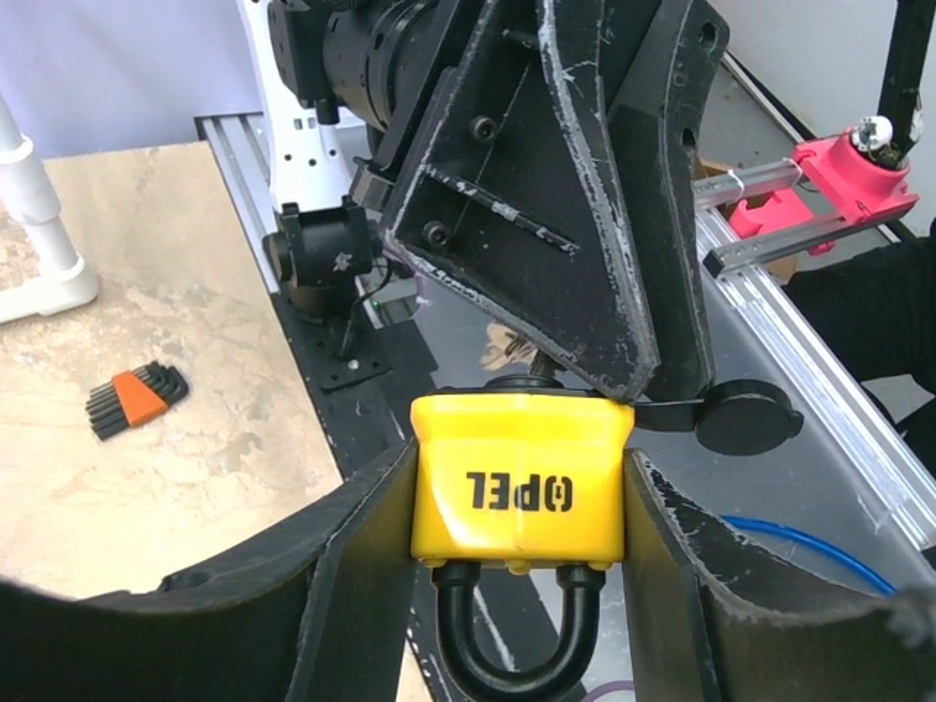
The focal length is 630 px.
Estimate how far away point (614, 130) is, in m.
0.169
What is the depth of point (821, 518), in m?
0.650
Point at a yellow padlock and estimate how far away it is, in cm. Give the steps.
Position in the image: (521, 449)
Edges: (522, 392), (522, 572)
Apparent span = 572 − 392 = 180 px
Physical span ≈ 3.6 cm
Distance from the camera = focal length × physical span ÷ apparent span = 630 × 3.6 ÷ 180 = 12.6 cm
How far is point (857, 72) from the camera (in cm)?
213.1
